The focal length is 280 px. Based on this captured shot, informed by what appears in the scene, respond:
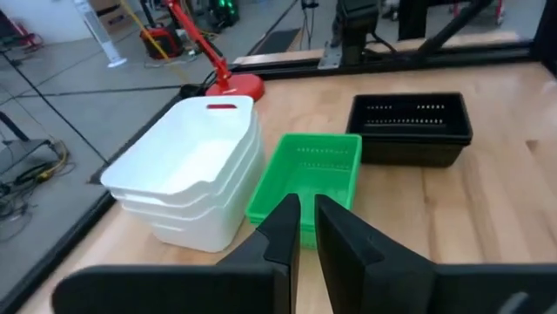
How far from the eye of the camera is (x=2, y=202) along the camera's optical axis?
6.853 ft

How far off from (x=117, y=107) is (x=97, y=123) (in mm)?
298

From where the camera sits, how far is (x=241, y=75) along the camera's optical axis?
0.74 meters

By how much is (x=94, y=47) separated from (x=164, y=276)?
6.03m

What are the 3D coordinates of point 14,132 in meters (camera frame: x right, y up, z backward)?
(-2.430, 0.255, -2.543)

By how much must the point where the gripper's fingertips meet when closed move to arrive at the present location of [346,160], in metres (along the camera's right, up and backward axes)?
(0.085, 0.018, -0.296)

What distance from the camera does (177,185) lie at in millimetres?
425

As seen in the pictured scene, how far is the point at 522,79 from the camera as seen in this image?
0.53m

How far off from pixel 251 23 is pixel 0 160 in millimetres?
3388

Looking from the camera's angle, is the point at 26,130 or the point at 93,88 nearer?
the point at 26,130

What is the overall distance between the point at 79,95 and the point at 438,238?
4315 mm

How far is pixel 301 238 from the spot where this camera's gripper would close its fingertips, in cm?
21.7

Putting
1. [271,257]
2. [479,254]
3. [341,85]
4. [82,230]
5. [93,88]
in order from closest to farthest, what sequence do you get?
[271,257], [479,254], [82,230], [341,85], [93,88]

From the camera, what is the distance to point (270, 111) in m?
0.64

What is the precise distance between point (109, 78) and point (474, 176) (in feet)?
14.46

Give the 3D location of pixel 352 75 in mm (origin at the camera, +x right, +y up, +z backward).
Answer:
(174, 204, -678)

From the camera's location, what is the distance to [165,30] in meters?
3.65

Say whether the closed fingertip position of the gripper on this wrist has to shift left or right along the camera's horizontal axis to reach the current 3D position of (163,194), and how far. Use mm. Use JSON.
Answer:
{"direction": "left", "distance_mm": 135}

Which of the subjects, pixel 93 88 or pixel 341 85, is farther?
pixel 93 88

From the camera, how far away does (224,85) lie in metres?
0.70

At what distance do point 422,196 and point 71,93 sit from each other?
176.26 inches

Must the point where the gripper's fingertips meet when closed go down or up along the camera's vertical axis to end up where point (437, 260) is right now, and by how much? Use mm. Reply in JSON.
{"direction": "down", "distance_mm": 92}

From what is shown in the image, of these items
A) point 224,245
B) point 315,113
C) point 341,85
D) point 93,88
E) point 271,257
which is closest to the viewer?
point 271,257

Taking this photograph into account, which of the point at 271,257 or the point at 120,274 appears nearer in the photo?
the point at 120,274

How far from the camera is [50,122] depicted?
3.04m

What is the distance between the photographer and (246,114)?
426 millimetres

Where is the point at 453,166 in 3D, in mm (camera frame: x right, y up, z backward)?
(250, -9, -404)
